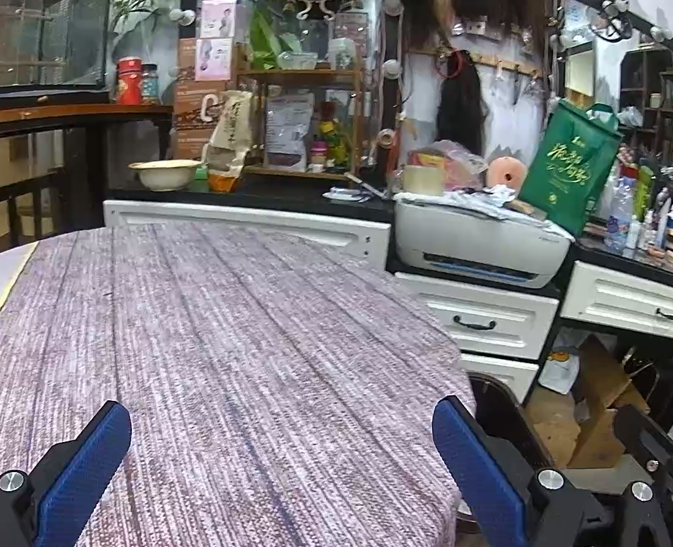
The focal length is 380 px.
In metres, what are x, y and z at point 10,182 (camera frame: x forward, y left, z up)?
(1.044, 1.266, 0.395)

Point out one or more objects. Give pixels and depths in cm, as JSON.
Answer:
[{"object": "purple striped cloth", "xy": [232, 350], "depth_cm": 33.5}]

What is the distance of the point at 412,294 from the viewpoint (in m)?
0.49

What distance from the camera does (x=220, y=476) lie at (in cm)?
20.1

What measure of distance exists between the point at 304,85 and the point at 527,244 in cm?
72.8

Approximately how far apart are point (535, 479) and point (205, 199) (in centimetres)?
92.5

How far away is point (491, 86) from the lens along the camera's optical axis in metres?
1.03

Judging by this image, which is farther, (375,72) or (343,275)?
(375,72)

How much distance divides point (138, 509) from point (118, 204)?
952mm

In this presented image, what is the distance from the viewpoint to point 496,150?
1.10 m

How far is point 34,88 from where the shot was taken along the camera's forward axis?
0.66 meters

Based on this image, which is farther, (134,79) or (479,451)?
(134,79)

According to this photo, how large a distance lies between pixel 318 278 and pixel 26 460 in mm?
413

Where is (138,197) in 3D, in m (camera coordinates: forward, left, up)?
(0.903, 0.525, 0.214)

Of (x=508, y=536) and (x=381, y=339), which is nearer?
(x=508, y=536)

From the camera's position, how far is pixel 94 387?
251 mm

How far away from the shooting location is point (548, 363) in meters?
1.05

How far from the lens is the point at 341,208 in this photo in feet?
2.76
